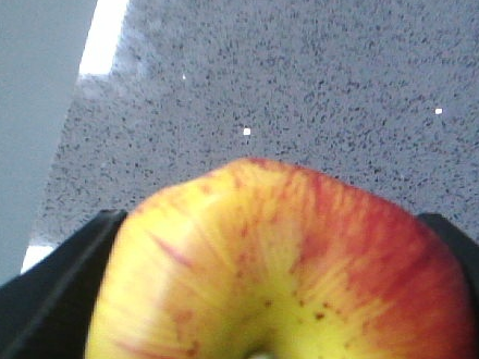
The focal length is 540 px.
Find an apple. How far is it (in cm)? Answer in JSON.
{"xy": [260, 277], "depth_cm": 8.2}
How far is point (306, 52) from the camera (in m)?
0.415
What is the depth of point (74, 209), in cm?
34.6
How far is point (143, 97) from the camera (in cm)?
39.4
